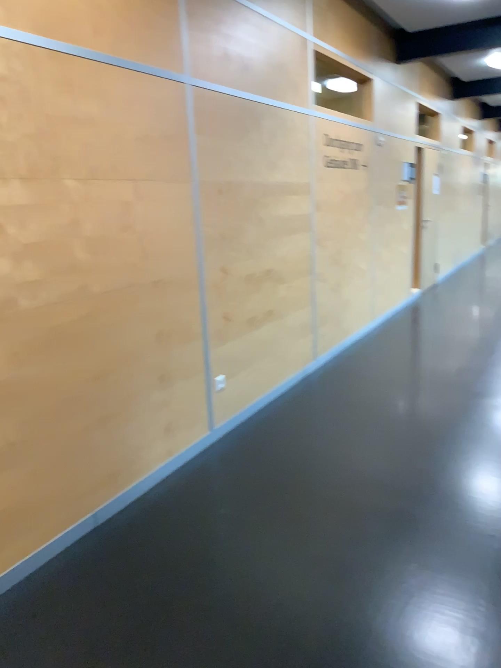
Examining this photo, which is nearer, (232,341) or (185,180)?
(185,180)

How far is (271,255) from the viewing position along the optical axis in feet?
13.4

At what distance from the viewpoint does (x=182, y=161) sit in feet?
9.98

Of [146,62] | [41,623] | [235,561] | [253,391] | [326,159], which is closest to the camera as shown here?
[41,623]

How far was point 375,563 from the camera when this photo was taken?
7.18 feet

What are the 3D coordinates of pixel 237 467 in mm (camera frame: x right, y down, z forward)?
(-65, 769, 3045)

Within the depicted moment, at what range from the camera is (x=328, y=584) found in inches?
81.9

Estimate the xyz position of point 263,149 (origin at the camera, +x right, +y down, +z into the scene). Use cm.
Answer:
(10, -125, 389)

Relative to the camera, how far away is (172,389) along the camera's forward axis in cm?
311

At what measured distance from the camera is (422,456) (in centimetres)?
304

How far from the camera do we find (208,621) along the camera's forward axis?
1.93 meters

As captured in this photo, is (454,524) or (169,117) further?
(169,117)

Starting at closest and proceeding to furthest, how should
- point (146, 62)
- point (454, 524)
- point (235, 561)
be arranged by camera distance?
point (235, 561) < point (454, 524) < point (146, 62)

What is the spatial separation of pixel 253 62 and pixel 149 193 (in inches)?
59.6

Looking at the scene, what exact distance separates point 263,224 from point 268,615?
266 centimetres

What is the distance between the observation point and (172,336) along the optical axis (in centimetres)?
307

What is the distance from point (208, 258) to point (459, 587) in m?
2.14

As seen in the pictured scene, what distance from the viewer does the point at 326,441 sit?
3.32 meters

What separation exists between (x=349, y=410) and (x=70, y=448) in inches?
78.5

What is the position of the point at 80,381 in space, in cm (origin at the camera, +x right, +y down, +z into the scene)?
(-75, 24, 248)

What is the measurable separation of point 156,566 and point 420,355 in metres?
3.32

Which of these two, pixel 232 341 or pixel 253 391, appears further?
pixel 253 391

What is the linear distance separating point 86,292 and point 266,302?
1.81 metres
